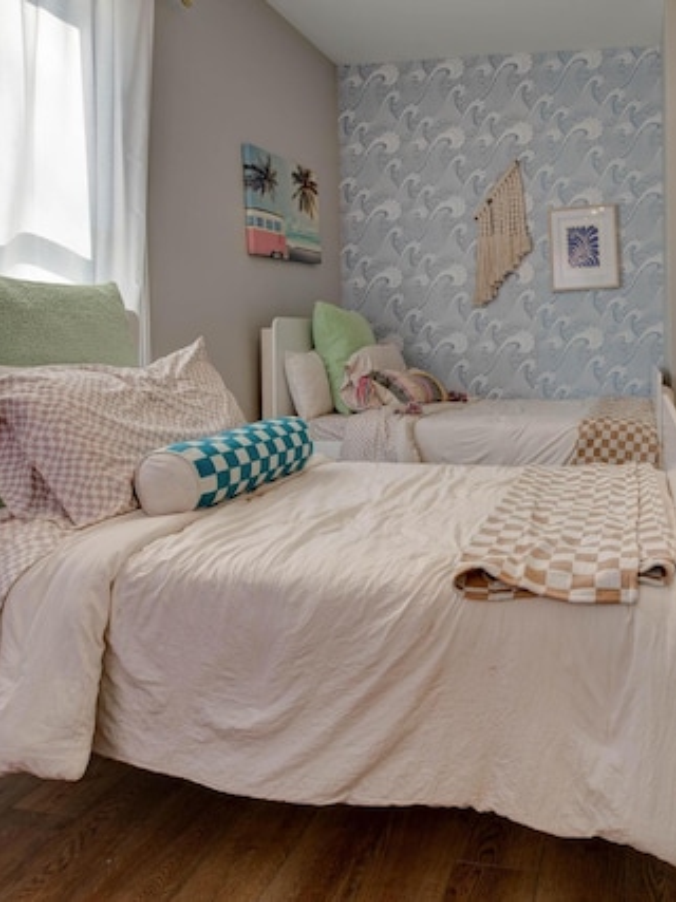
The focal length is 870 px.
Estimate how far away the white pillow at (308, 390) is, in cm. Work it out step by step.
Endpoints: (298, 351), (316, 418)
Actual size ≈ 30.5 cm
Apparent size = sqrt((316 - 298)^2 + (418 - 351)^2) = 69 px
Depth = focal length * actual size / apparent size = 870 * 30.5 / 69 = 384.6 cm
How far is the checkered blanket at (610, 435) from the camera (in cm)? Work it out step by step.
Endpoints: (574, 445), (661, 445)
Actual size ≈ 33.0 cm
Apparent size = 661 - 574 = 87 px
Depth = focal length * actual size / apparent size = 870 * 33.0 / 87 = 330.0 cm
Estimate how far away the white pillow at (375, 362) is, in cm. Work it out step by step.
Endpoints: (344, 368), (404, 359)
Actual size ≈ 28.9 cm
Apparent size = sqrt((404 - 344)^2 + (368 - 359)^2) = 61 px
Depth = focal length * actual size / apparent size = 870 * 28.9 / 61 = 412.2 cm
